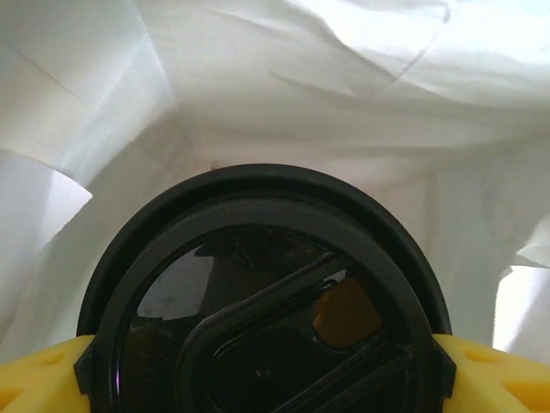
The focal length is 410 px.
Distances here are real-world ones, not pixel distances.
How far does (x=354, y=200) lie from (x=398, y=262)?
18mm

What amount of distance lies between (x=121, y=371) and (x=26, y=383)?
1.7 centimetres

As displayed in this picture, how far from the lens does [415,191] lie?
0.693 feet

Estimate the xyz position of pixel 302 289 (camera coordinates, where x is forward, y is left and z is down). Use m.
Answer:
(0.084, -0.006, 0.017)

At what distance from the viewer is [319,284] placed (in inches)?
3.33

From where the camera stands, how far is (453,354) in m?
0.081

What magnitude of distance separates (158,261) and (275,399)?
1.49 inches

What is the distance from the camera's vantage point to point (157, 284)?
0.084m

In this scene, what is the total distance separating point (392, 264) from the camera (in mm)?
84

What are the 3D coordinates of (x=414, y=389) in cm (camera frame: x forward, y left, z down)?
(8.2, -2.8, 3.6)

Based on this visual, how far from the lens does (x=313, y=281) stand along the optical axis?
8.4 cm

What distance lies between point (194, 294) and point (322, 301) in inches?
1.06

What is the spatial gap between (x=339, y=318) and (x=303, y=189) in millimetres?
29

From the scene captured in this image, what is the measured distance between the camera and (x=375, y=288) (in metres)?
0.084

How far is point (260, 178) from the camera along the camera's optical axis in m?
0.094

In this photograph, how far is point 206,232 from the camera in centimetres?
8.2

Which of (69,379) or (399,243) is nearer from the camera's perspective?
(69,379)

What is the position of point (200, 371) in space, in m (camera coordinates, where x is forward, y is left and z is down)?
(0.083, 0.015, 0.034)

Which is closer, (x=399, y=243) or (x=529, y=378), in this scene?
(x=529, y=378)

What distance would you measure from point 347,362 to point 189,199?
0.161 ft
